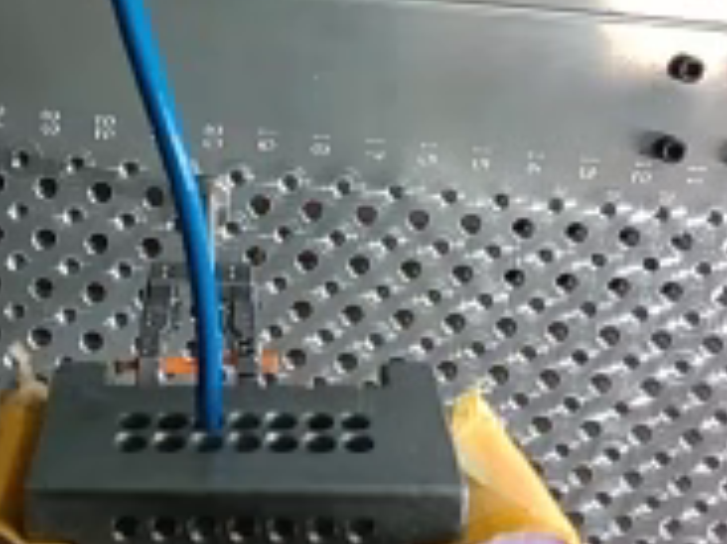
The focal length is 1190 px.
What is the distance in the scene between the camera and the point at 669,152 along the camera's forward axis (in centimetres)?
45.5

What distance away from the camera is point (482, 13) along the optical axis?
43.4cm

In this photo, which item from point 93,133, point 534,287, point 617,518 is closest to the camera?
point 93,133

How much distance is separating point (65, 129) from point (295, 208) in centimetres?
9.0

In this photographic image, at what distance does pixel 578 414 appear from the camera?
488mm

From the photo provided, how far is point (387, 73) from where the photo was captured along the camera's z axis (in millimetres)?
436

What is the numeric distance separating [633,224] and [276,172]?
0.136m

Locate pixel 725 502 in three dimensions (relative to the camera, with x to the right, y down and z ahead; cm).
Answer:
(14.5, 9.3, 50.7)

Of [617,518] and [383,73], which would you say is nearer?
[383,73]

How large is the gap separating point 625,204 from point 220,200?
152mm

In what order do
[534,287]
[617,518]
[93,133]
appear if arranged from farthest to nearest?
1. [617,518]
2. [534,287]
3. [93,133]

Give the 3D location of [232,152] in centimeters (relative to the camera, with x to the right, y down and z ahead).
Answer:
(-4.8, -4.4, 43.8)

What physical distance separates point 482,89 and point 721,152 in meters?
0.092

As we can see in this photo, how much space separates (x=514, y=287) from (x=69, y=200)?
0.173 meters

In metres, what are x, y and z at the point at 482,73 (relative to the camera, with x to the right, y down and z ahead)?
(0.043, -0.072, 0.440)

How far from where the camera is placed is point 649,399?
1.604ft

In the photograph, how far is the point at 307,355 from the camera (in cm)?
46.7

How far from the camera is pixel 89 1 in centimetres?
41.5

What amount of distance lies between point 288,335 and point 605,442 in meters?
0.136

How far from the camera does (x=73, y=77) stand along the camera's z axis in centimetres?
42.2

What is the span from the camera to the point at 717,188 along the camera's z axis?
46.5 centimetres

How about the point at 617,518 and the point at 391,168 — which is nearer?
the point at 391,168

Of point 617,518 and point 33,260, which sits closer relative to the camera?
point 33,260
